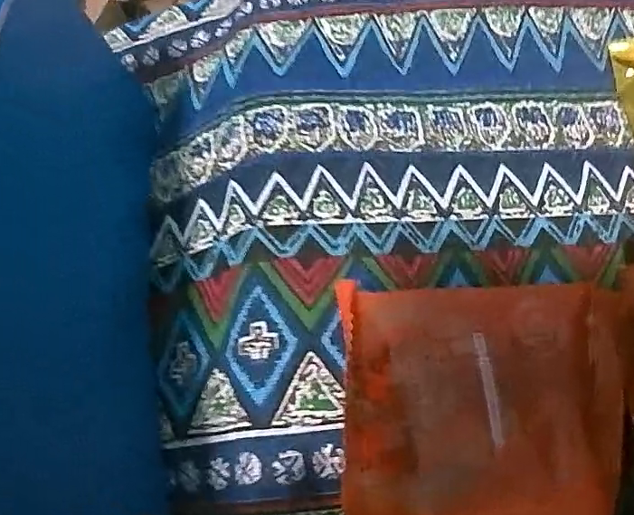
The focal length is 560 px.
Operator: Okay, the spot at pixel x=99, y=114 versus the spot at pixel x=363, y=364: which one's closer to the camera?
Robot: The spot at pixel x=363, y=364, by the look of it.
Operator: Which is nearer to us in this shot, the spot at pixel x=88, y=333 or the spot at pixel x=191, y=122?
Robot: the spot at pixel x=88, y=333
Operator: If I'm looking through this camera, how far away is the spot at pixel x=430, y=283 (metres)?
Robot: That's 0.193 m.
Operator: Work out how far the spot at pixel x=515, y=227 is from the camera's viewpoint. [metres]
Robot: The camera is 0.200 m from the spot at pixel x=515, y=227.
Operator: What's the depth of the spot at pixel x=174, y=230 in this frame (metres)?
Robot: The spot at pixel x=174, y=230 sits about 0.225 m away.
